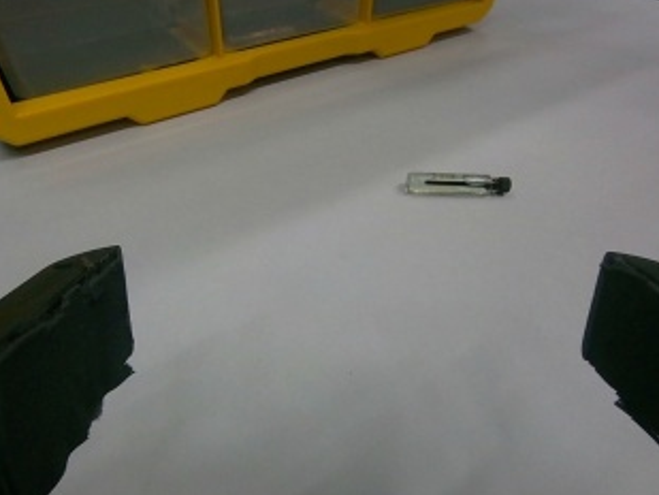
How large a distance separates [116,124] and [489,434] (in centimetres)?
25.5

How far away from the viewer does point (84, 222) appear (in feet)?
0.687

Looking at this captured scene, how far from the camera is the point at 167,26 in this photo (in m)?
0.262

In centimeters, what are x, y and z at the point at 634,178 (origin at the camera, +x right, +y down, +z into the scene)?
(16.8, -3.8, 25.9)

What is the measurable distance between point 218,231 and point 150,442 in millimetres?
98

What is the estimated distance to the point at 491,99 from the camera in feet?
1.056

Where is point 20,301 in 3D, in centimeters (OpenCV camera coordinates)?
(-4.8, 0.8, 6.9)

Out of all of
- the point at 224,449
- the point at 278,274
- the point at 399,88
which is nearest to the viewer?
the point at 224,449

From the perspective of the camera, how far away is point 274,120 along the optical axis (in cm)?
28.5

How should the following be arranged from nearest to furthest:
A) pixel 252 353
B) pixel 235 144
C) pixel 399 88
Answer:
pixel 252 353, pixel 235 144, pixel 399 88

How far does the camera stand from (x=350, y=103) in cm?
30.7

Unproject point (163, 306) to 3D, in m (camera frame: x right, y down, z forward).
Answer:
(-0.065, 0.023, 0.178)

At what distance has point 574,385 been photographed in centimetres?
16.3

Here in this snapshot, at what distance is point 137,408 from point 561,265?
0.180m

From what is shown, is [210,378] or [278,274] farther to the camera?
[278,274]

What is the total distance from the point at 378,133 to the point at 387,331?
145 mm

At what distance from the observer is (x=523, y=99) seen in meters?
0.324

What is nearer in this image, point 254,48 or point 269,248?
point 269,248

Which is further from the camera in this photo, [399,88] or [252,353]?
[399,88]

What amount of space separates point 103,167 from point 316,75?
6.54 inches

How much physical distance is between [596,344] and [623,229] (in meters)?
0.169

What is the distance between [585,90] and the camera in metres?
0.338

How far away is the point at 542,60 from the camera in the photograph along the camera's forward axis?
0.376 m
